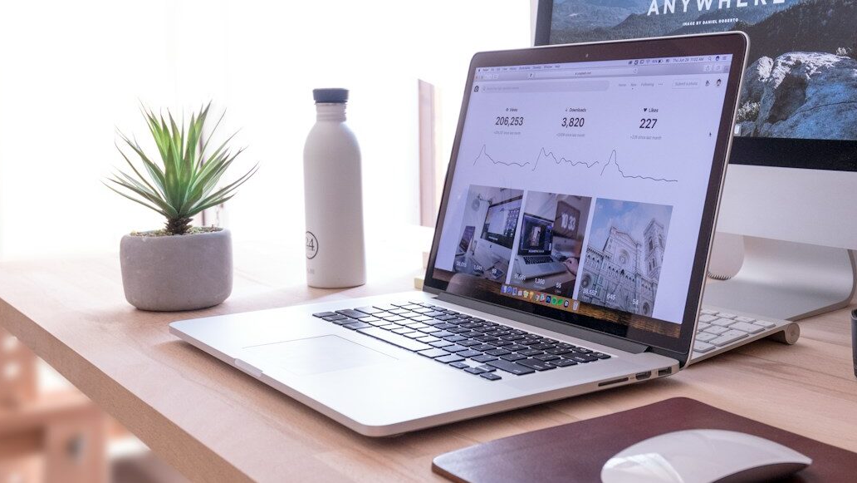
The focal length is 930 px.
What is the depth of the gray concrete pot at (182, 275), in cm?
98.5
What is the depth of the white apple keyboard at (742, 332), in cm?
83.7
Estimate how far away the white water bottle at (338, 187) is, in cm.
110.5
